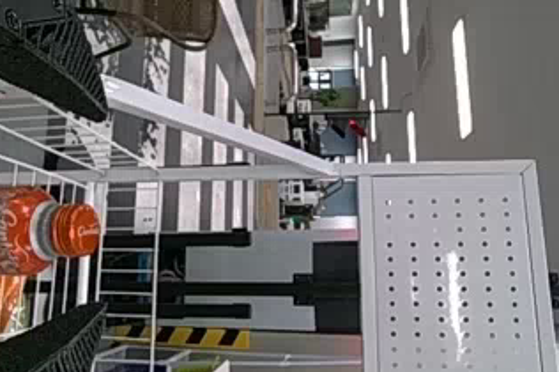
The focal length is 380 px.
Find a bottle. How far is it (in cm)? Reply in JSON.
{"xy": [7, 229], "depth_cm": 24.7}
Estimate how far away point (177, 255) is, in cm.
230.5
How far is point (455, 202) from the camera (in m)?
0.419
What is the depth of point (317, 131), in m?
8.756
